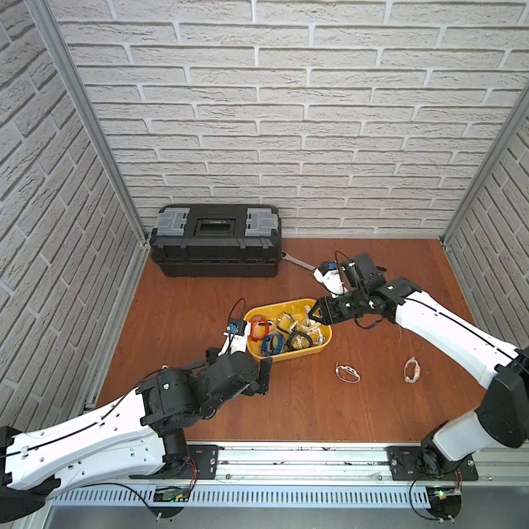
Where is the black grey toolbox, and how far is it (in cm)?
(222, 240), 97.8 cm
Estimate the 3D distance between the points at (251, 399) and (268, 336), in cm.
17.6
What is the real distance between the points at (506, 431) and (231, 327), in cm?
45.3
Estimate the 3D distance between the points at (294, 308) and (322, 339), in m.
0.130
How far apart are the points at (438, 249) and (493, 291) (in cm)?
25.9
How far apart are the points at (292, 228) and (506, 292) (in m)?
0.728
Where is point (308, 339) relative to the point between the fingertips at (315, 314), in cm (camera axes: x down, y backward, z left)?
8.0, -7.3, 1.0
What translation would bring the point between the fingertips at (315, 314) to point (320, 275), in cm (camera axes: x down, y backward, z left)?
-10.4, 5.1, -0.6
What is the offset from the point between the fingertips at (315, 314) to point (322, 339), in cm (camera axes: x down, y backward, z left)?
8.2, -8.9, -2.9
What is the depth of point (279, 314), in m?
0.982
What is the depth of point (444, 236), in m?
1.257
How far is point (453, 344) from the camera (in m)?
0.500
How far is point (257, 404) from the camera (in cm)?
84.8
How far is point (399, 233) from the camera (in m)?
1.265
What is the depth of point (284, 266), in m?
1.147
